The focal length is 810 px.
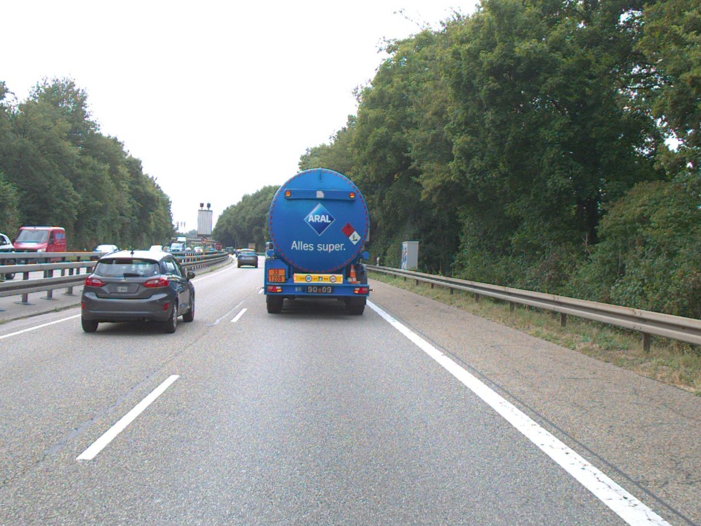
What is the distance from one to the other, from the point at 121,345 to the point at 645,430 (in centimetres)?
838

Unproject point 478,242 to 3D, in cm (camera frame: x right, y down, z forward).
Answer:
(594, -90, 3767)

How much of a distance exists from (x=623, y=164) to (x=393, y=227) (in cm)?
3170

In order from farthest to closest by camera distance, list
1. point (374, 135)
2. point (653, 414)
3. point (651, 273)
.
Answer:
point (374, 135), point (651, 273), point (653, 414)

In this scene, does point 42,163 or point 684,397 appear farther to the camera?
point 42,163

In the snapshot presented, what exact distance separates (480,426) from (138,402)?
3441mm

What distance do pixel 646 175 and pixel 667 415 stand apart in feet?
61.1

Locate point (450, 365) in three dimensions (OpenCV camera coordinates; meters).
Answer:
(1.38, 1.35, 11.31)

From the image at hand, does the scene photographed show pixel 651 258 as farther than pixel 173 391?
Yes

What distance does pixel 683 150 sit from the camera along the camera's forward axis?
18.9 m

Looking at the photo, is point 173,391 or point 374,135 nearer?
point 173,391

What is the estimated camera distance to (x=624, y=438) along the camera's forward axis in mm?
6936

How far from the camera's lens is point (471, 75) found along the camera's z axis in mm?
26203

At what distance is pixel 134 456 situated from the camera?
235 inches

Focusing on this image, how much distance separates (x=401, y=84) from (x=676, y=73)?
3178cm

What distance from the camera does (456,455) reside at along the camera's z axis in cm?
624

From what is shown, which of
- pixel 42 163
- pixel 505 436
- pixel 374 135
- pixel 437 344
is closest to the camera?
pixel 505 436

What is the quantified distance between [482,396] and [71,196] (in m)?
73.5

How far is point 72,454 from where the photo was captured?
5.96 meters

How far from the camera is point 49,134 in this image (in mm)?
74627

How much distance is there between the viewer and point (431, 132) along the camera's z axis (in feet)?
117

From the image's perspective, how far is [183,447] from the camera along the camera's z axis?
629 centimetres

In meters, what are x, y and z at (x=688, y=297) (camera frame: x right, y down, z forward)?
(7.22, 0.69, 17.45)
